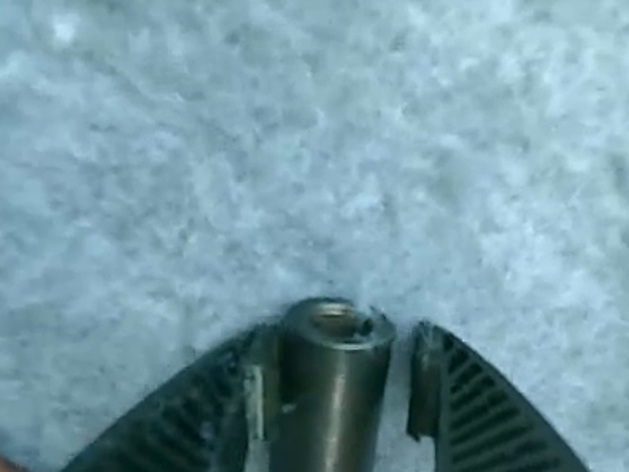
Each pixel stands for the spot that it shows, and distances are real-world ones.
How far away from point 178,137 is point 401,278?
4.3cm

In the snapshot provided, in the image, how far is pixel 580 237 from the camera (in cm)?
11.6

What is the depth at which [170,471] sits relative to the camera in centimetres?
9.2

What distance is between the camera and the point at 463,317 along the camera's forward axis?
121 millimetres

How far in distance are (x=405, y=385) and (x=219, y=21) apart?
68 millimetres

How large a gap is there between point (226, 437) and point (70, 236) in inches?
1.74

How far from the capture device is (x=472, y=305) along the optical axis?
0.395 feet

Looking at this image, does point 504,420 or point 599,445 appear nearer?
point 504,420

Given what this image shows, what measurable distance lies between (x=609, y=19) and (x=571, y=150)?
20 millimetres

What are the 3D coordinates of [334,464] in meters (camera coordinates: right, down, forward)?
(0.003, 0.036, 0.113)

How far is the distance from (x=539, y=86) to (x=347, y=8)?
3.2cm

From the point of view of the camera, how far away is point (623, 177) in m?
0.113

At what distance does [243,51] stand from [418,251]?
42mm

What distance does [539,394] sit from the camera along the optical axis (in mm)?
126

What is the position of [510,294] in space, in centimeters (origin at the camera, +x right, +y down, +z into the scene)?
(3.3, 1.0, 12.0)

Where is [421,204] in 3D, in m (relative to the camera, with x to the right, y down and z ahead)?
(0.017, -0.005, 0.115)

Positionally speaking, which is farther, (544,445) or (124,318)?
(124,318)

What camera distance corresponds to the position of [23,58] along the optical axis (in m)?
0.110

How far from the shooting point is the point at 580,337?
0.400 feet

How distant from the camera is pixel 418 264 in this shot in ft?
0.388
